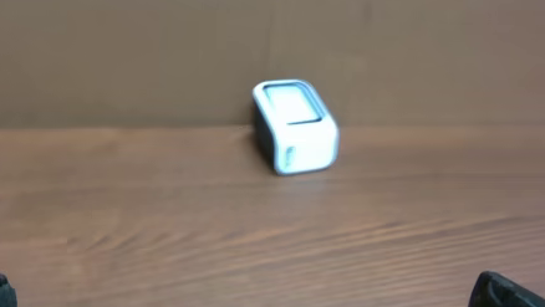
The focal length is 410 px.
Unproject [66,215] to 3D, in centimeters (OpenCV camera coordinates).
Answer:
(-22.9, 6.9, 42.7)

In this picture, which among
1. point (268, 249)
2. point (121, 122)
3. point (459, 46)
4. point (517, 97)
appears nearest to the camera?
point (268, 249)

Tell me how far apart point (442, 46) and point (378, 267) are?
419 mm

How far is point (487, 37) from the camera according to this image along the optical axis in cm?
68.7

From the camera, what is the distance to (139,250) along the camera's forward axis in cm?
39.6

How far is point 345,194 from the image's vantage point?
0.527 metres

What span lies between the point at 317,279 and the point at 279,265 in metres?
0.039

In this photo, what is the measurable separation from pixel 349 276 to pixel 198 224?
166 mm

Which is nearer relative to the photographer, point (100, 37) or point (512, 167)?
point (100, 37)

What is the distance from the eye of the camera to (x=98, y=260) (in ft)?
1.237

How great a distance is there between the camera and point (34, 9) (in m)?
0.518

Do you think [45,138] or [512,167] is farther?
[512,167]

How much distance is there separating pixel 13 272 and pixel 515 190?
2.037 ft

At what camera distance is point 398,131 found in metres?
0.710

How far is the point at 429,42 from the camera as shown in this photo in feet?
2.199

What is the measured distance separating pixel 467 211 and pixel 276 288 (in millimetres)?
284

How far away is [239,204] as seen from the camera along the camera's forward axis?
484 millimetres

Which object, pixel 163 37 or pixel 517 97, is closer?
pixel 163 37

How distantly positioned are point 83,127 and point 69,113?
0.032 meters

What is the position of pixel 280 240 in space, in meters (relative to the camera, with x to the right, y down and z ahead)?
(0.007, 0.093, 0.437)

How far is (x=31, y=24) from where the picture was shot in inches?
20.75

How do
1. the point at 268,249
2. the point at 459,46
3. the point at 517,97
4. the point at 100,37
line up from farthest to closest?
the point at 517,97, the point at 459,46, the point at 100,37, the point at 268,249

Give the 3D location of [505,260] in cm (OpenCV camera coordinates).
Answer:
(24.8, 11.5, 45.8)
